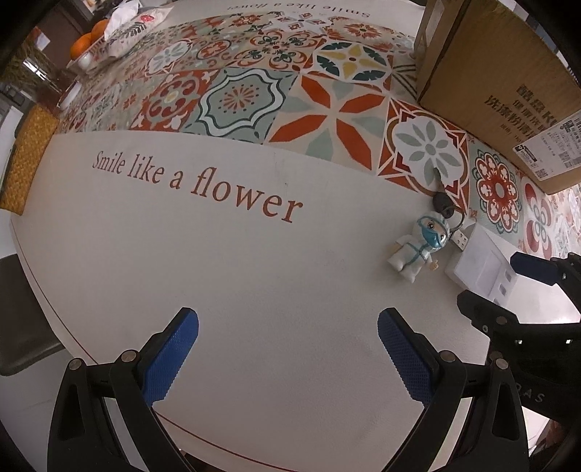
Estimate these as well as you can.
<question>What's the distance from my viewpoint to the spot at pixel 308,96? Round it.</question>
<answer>17 centimeters.</answer>
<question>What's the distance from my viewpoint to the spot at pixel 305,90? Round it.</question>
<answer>17 centimeters.</answer>
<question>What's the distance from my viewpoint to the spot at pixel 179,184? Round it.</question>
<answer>17 centimeters.</answer>
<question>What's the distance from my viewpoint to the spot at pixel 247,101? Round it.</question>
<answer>17 centimeters.</answer>
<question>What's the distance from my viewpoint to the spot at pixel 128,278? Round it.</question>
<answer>16 centimeters.</answer>
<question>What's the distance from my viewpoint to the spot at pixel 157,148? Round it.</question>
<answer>18 centimeters.</answer>
